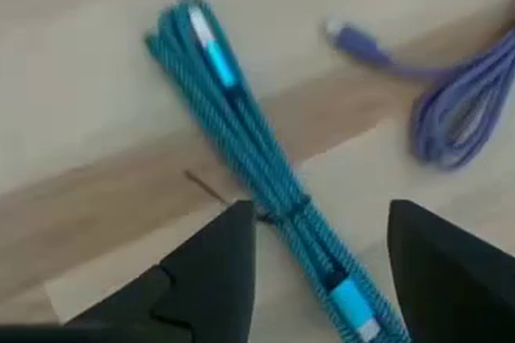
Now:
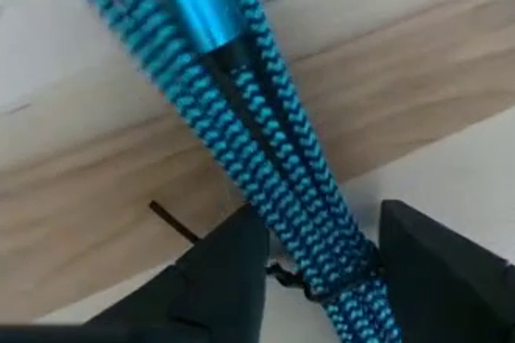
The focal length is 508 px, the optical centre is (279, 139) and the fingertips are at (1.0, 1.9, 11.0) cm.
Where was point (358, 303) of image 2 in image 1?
[303, 222]
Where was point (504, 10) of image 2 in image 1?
[352, 82]
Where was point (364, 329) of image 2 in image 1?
[308, 237]
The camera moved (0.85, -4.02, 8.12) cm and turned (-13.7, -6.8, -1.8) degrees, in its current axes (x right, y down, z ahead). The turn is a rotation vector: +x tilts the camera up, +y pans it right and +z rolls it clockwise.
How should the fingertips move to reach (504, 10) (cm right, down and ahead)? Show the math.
Same point in image 1: (352, 82)
Lens distortion: small
Without the rotation = (352, 82) rotated by (13.7, 6.8, 1.8) degrees = (425, -47)
Parallax in x = 425 - 504 = -79 px
Pixels from centre = 425 - 279 = 146 px
Depth = (focal length * move right - pixels from centre * move ahead) / parallax = (508 * 0.85 - 146 * 8.12) / (-79) = (431.8 - 1185.52) / (-79) = -753.72 / (-79) = 9.5 cm
Right of the camera = (x - centre x) * depth / focal length = (504 - 279) * 9.5 / 508 = 4.2 cm
Down from the camera = (y - centre y) * depth / focal length = (10 - 139) * 9.5 / 508 = -2.4 cm
From the fingertips = (right, down, depth) - fingertips = (4.2, -2.4, 9.5) - (1.0, 1.9, 11.0) = (3.2, -4.3, -1.5) cm
Between the fingers? no
